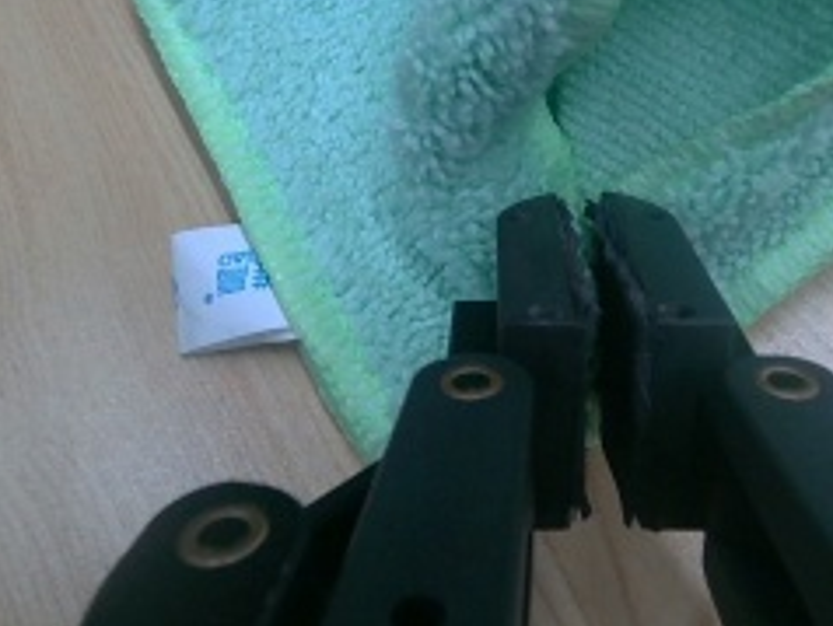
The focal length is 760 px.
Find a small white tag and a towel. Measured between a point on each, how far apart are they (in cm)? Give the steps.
Small white tag: at (229, 313), depth ≈ 12.4 cm
Towel: at (687, 1), depth ≈ 11.5 cm
Difference across the image ≈ 8.7 cm
Depth difference = 12.4 − 11.5 = 0.9 cm
Total distance = √(difference across the image² + depth difference²) = √(8.7² + 0.9²) = 8.7 cm
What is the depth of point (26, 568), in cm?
11.3
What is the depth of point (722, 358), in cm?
7.4
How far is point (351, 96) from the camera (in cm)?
11.7
